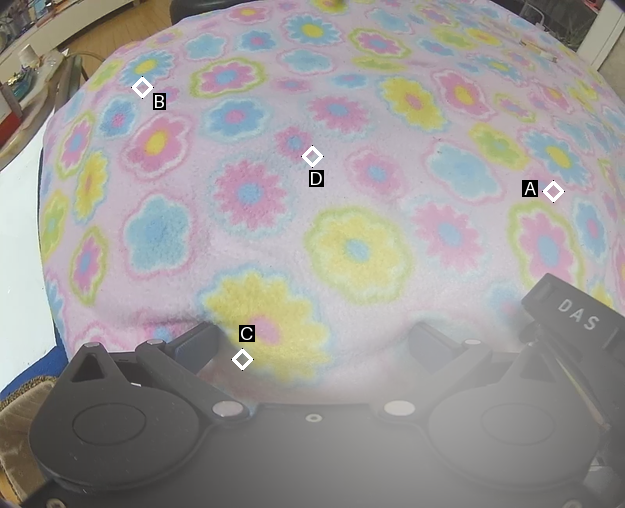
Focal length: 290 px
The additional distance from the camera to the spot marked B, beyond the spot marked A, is 3.8 cm.
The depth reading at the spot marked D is 17.2 cm.
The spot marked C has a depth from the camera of 12.9 cm.
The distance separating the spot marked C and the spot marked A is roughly 24.6 cm.
